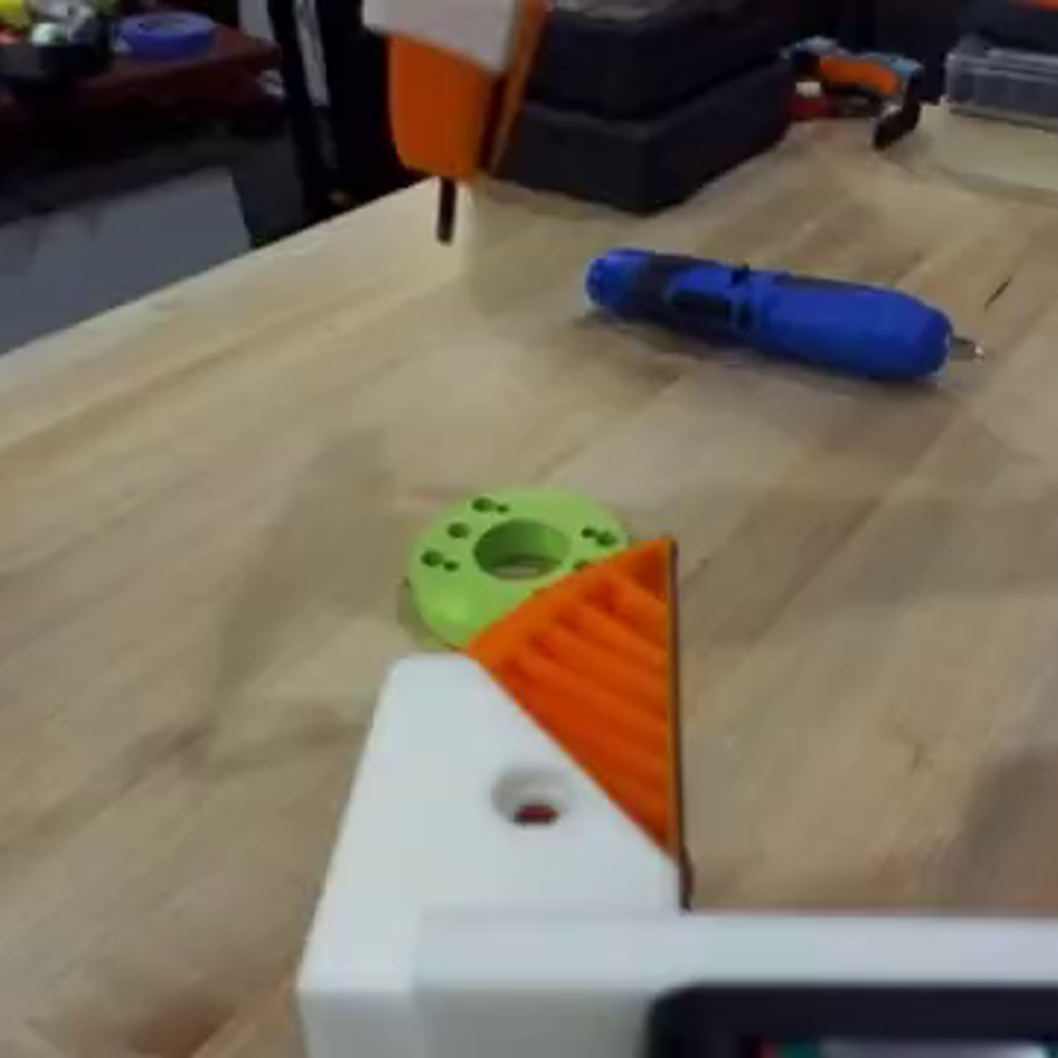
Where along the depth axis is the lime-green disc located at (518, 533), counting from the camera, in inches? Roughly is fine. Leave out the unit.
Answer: 17
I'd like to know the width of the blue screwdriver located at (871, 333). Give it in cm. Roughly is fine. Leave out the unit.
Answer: 4
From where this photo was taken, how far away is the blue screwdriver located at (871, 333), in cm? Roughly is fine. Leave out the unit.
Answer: 55
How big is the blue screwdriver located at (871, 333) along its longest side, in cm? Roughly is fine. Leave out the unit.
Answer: 22
